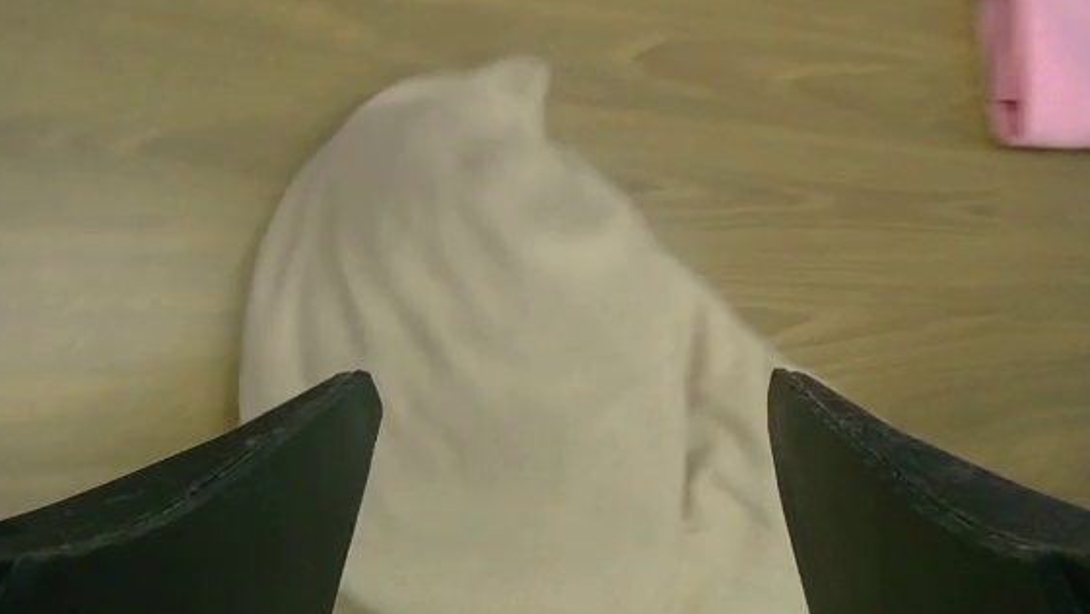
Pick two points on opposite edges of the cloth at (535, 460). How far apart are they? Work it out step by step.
Actual span ≈ 24.2 cm
Opposite edges: (360, 602), (725, 306)
Span in pixels = √((725 − 360)² + (602 − 306)²) = 470 px
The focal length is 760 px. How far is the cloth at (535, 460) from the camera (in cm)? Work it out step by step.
Distance from the camera = focal length × actual span ÷ span in pixels = 760 × 24.2 ÷ 470 = 39.1 cm
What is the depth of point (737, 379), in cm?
43.8
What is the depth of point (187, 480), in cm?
9.1
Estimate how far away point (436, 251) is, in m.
0.359
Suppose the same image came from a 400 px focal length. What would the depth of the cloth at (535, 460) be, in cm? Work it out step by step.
Distance from the camera = focal length × actual span ÷ span in pixels = 400 × 24.2 ÷ 470 = 20.6 cm
